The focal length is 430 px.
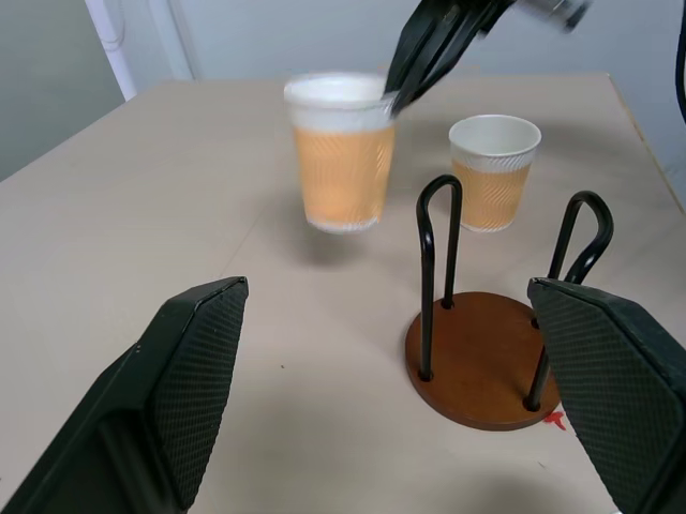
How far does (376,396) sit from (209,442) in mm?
211

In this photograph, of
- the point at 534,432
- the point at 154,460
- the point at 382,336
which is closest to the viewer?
the point at 154,460

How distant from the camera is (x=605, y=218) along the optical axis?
190 millimetres

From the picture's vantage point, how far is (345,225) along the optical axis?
29.6 cm

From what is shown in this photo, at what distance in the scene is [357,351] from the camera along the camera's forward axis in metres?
0.305

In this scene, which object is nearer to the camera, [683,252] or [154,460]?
[154,460]

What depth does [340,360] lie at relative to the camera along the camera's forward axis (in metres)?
0.302

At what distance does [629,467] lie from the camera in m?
0.069

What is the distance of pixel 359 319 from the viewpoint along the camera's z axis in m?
0.327

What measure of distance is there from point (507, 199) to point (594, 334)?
1.034ft

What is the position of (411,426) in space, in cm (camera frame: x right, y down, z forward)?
(4.2, 10.4, 25.9)

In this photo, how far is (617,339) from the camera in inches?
2.78

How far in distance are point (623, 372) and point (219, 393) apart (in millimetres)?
73

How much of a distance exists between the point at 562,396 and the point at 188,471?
7.7cm

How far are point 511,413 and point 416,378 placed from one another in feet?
0.197

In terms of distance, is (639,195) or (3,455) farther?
(639,195)

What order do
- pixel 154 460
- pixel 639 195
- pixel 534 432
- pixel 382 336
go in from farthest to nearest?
pixel 639 195
pixel 382 336
pixel 534 432
pixel 154 460

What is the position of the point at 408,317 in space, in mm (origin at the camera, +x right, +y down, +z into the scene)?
(50, 45, 323)

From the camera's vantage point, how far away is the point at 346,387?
0.934 feet

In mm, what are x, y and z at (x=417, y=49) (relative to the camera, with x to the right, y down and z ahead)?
(46, -130, 258)

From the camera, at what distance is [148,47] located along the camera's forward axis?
0.944 m

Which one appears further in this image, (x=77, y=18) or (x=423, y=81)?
(x=77, y=18)

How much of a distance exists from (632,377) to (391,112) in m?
0.220
